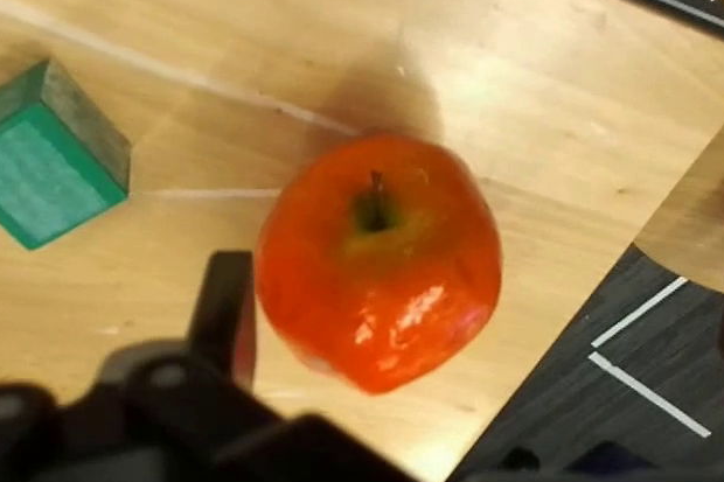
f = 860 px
Input: Give your best guess for how wide the apple is. Answer in inches.
Output: 2.9
